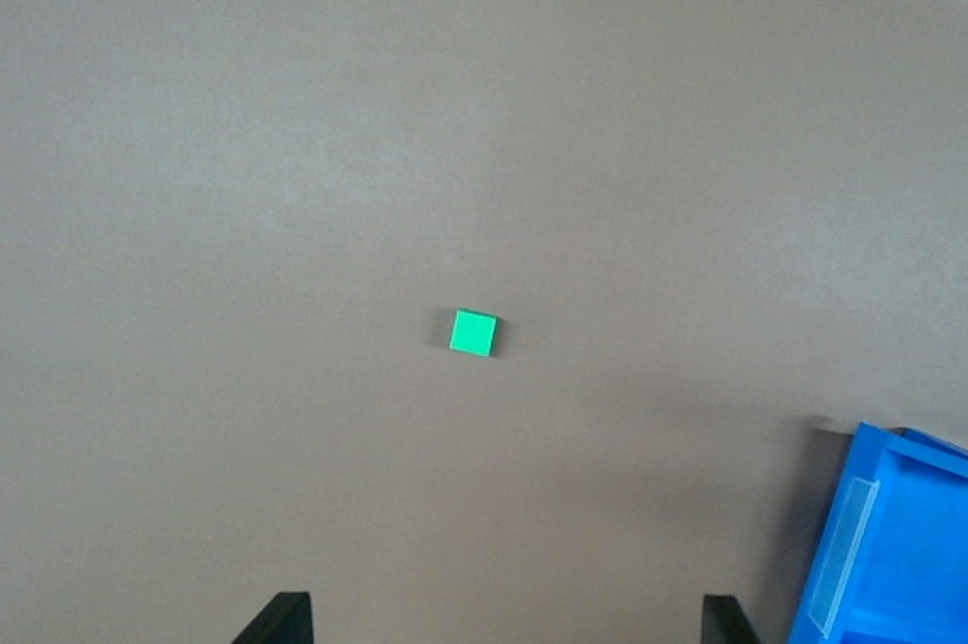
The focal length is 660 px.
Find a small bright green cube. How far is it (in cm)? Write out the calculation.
Pixel: (474, 329)
Edges: (468, 354), (478, 312)
Size in the image = sqrt((478 - 468)**2 + (354 - 312)**2) = 43 px
True size ~ 3.7 cm
Distance from the camera = focal length * true size / size in the image = 660 * 3.7 / 43 = 56.8 cm
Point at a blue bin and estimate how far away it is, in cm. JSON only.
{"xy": [948, 593], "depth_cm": 67.4}
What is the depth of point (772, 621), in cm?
67.6
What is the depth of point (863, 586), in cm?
66.6
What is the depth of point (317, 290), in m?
0.600
